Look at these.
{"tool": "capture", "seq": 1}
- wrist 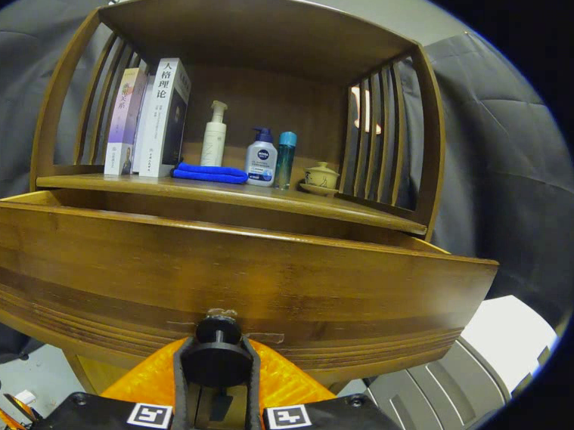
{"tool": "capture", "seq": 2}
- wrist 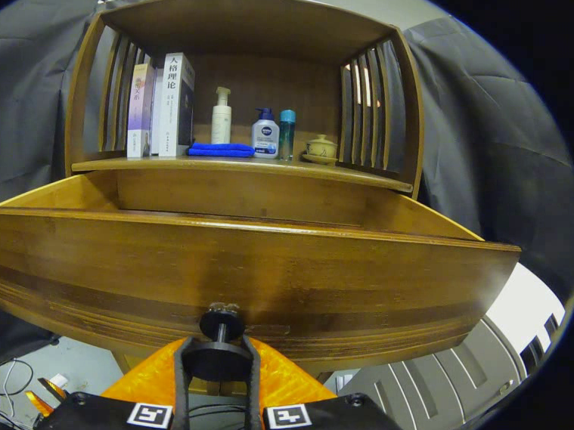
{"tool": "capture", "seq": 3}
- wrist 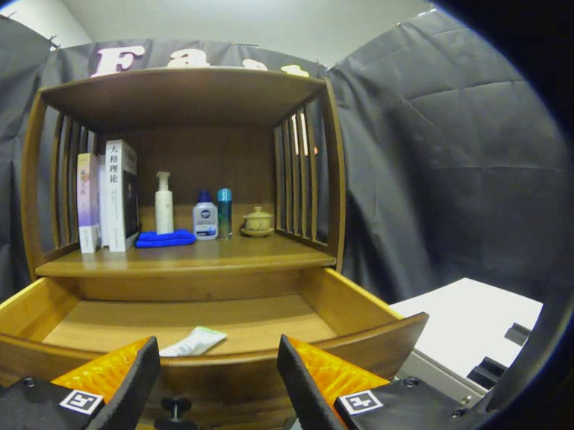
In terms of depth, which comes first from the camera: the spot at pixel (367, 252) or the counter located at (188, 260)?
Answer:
That's the counter located at (188, 260).
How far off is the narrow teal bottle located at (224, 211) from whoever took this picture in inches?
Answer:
Roughly 23.4 in.
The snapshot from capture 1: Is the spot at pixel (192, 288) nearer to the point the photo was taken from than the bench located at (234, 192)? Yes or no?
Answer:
yes
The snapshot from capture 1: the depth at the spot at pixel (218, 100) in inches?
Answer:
Somewhere near 21.1 in.
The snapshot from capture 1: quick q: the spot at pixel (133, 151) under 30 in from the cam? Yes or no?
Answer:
yes
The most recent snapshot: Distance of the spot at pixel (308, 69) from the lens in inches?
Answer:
58.5 in, roughly.
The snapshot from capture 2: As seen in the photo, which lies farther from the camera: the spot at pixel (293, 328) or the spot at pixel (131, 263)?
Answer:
The spot at pixel (293, 328), it's more distant.
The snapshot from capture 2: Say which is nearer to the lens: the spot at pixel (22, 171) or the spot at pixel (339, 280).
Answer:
The nearer one is the spot at pixel (339, 280).
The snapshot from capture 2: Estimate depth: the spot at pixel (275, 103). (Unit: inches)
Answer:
It's about 24.1 in away.
